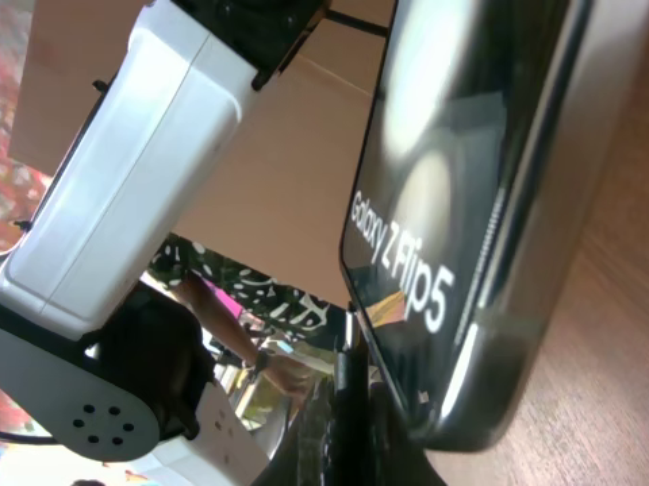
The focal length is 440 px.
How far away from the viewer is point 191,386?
1.011ft

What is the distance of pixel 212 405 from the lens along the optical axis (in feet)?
1.066

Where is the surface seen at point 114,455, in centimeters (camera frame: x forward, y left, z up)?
(27.8, 12.8, -13.0)

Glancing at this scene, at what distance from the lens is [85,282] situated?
9.61 inches

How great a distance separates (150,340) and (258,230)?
0.578 m

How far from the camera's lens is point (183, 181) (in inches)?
8.78

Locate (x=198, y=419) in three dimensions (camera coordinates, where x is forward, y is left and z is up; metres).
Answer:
(0.303, 0.084, -0.119)

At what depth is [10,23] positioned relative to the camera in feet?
6.641

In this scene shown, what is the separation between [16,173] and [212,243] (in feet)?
6.726

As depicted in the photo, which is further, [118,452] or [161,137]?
[118,452]

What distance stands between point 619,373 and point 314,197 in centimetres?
58.5

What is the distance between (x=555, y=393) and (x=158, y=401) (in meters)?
0.330

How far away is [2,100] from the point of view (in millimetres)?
2203

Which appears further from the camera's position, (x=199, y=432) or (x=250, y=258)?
(x=250, y=258)

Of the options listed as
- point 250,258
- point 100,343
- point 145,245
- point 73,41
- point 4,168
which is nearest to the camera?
point 145,245

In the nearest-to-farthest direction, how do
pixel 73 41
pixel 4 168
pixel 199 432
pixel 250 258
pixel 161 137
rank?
pixel 161 137, pixel 199 432, pixel 73 41, pixel 250 258, pixel 4 168

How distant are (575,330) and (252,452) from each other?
0.305 meters

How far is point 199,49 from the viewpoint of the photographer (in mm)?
196

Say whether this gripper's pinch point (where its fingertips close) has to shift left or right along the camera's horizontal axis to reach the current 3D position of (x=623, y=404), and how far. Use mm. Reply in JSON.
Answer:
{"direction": "right", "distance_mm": 220}

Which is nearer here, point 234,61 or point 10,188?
point 234,61

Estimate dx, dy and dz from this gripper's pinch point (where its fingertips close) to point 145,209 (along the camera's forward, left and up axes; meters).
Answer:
(0.133, 0.097, 0.051)

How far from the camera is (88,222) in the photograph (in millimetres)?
229

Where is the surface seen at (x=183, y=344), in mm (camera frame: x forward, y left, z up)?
(309, 96, -70)

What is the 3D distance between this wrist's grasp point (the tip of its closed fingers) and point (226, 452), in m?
0.266

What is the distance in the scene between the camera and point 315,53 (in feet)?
2.338

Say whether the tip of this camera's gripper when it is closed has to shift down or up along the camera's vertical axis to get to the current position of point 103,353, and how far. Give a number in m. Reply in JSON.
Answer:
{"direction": "down", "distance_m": 0.029}

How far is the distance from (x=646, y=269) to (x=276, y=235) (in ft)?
2.078
